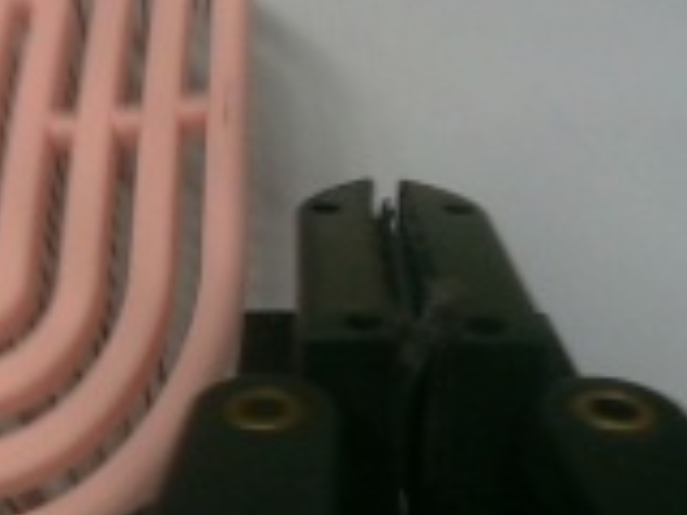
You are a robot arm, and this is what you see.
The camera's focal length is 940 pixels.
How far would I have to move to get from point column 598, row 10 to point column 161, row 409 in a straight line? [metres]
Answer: 0.137 metres
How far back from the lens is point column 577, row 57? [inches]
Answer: 7.3 inches
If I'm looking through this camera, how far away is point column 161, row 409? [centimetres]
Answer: 9.5 centimetres
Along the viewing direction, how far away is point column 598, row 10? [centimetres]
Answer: 19.2 centimetres
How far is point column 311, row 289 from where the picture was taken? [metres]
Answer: 0.086 metres
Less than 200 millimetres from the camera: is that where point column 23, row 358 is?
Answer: Yep
